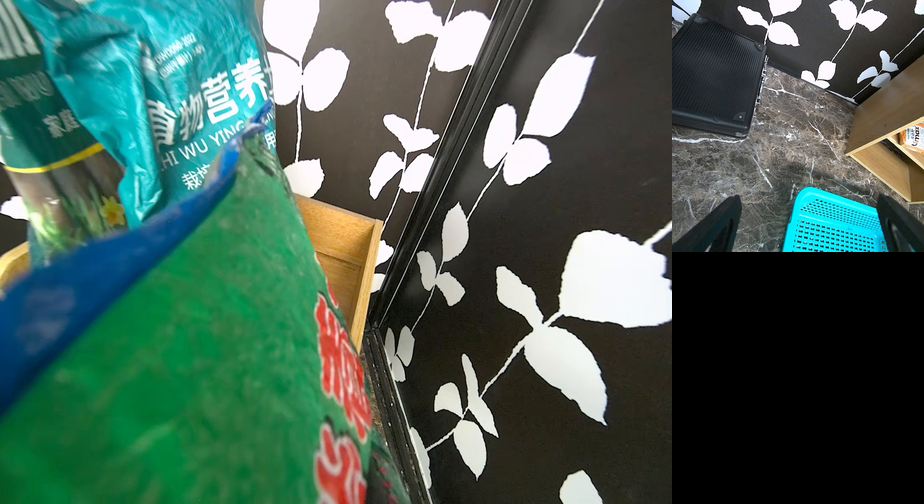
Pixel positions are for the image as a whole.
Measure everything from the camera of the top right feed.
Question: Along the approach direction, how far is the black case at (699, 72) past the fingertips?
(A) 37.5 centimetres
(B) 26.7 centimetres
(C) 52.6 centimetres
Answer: (B)

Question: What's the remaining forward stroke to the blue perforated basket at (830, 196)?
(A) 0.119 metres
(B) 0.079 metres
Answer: (A)

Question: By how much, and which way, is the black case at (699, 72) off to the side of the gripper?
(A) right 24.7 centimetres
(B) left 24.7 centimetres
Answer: (B)

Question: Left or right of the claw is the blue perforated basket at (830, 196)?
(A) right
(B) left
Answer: (A)

